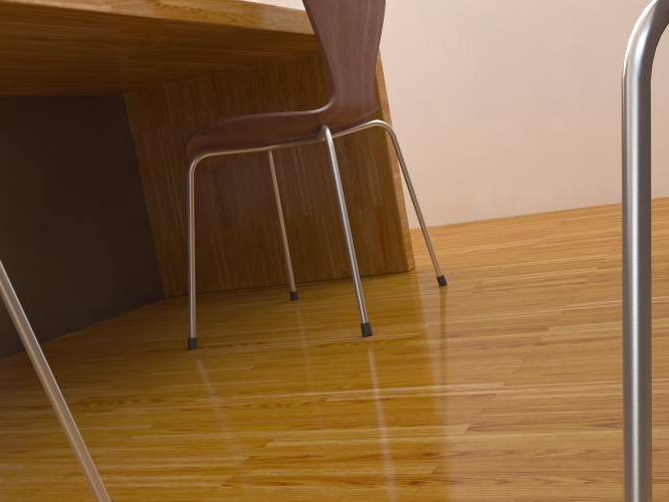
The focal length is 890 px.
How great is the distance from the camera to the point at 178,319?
2058mm

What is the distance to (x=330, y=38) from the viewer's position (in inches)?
61.6

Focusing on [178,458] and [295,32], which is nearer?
[178,458]

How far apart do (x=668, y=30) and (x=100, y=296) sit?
1841 millimetres

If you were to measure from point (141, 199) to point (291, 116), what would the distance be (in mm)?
1002

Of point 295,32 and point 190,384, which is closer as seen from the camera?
point 190,384

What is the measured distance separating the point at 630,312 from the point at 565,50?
2625 millimetres

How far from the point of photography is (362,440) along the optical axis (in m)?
0.99

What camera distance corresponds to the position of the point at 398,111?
3.11 metres

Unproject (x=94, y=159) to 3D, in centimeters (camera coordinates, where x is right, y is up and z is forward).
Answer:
(-60, 23, 229)

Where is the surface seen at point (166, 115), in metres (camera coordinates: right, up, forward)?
(-0.44, 0.35, 2.38)

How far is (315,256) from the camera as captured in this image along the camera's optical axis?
2261 mm

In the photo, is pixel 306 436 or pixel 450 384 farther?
pixel 450 384

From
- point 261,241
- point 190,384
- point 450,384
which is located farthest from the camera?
point 261,241

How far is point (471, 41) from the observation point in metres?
2.95

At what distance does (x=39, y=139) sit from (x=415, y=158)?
138 cm

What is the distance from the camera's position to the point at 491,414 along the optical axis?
99 centimetres

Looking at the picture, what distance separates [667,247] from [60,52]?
125 cm

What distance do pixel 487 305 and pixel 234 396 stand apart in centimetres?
53

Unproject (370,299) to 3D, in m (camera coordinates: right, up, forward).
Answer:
(0.08, -0.10, 1.87)

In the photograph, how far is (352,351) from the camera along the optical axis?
1422mm

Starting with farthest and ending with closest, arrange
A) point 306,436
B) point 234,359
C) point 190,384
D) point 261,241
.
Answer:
1. point 261,241
2. point 234,359
3. point 190,384
4. point 306,436

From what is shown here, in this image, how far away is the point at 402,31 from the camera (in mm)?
3050
